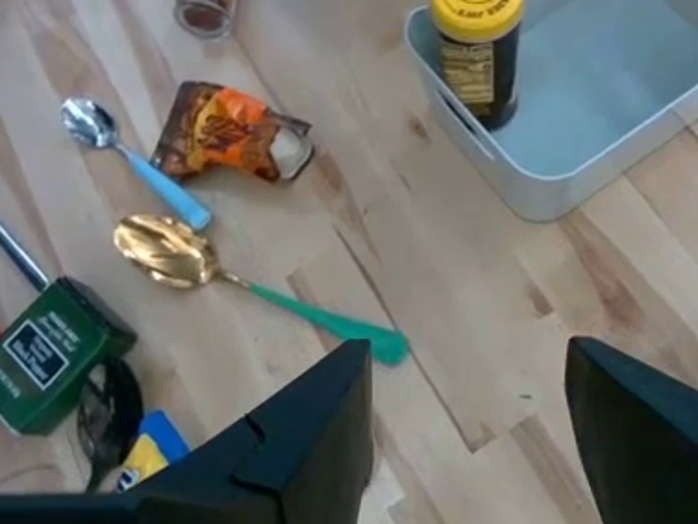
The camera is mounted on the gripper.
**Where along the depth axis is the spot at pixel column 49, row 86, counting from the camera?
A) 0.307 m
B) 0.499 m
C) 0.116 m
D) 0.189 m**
B

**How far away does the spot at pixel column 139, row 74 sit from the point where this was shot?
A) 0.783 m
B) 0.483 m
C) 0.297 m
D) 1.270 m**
B

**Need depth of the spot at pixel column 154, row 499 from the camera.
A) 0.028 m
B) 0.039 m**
B

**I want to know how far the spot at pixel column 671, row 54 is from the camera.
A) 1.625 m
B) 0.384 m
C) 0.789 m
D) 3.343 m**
B

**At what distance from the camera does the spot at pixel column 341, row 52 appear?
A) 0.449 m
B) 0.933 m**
A

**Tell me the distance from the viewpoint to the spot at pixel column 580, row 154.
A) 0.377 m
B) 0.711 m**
A

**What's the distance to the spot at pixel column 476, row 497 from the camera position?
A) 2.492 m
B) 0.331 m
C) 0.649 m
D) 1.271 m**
B

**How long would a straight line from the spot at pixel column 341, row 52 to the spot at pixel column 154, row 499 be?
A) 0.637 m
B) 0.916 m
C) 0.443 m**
C

